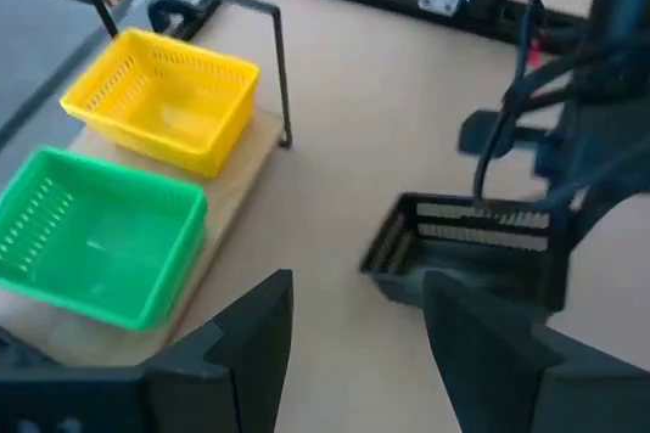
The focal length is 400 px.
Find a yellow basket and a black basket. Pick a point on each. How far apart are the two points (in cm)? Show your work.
Yellow basket: at (164, 93), depth ≈ 43.4 cm
Black basket: at (503, 251), depth ≈ 37.1 cm
Difference across the image ≈ 38.4 cm
Depth difference = 43.4 - 37.1 = 6.3 cm
Total distance = √(difference across the image² + depth difference²) = √(38.4² + 6.3²) = 38.9 cm
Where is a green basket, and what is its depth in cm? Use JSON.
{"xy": [85, 239], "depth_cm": 36.0}
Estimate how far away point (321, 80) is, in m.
0.513
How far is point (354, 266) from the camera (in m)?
0.401
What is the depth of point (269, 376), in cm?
7.8
